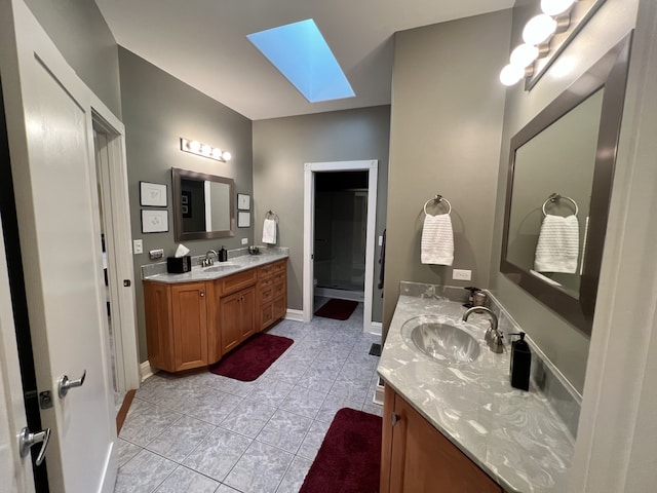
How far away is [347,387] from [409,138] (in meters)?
2.07

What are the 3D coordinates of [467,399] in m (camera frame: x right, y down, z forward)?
(0.48, 0.53, 0.92)

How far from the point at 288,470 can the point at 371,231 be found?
2331 mm

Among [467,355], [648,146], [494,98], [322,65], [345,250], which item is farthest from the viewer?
[345,250]

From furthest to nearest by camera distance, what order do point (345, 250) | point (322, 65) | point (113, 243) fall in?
point (345, 250), point (322, 65), point (113, 243)

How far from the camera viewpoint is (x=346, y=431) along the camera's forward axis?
180 cm

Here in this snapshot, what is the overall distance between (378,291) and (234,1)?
2.89 meters

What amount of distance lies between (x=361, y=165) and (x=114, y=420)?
3.00 metres

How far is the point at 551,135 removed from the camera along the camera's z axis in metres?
1.09

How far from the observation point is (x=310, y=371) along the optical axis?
98.3 inches

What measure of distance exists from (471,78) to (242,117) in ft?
8.80

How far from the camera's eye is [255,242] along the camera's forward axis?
12.3 ft

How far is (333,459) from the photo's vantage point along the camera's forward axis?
1.60 m

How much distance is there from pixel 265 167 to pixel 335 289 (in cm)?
249

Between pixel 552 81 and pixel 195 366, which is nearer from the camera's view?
pixel 552 81

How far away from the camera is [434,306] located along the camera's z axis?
1781mm

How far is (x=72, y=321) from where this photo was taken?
96 centimetres

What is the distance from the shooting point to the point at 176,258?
8.04ft

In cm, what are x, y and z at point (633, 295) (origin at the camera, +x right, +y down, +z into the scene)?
(37, 6, 32)

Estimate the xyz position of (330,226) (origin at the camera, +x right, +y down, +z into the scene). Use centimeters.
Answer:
(3, -41, 535)

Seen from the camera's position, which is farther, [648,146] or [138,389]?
[138,389]

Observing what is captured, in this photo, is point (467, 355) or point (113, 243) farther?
point (113, 243)

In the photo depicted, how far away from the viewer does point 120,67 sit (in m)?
2.01
